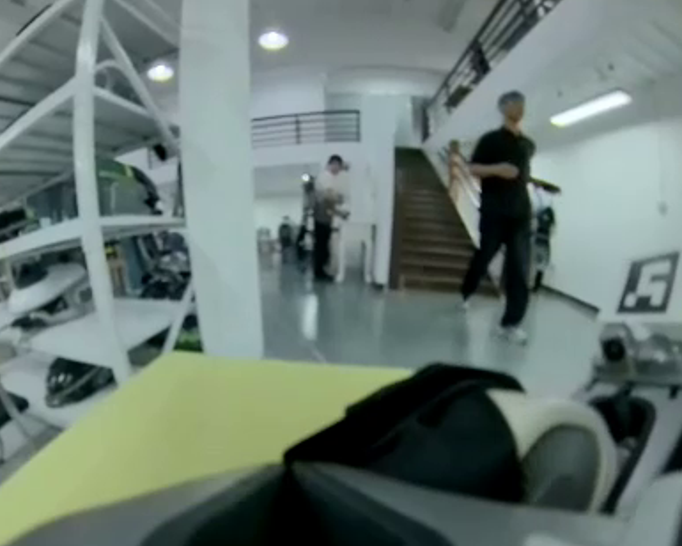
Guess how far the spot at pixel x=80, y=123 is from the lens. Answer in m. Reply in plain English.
Its depth is about 0.50 metres.
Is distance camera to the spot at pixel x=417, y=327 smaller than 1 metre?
no
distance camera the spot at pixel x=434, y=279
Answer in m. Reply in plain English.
Estimated at 3.16 metres.
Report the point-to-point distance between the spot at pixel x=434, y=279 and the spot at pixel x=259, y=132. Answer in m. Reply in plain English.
I get 5.55 metres.
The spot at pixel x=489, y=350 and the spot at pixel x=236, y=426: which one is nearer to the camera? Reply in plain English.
The closer one is the spot at pixel x=236, y=426.
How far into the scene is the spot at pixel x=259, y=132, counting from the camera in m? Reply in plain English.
Approximately 6.22 metres.
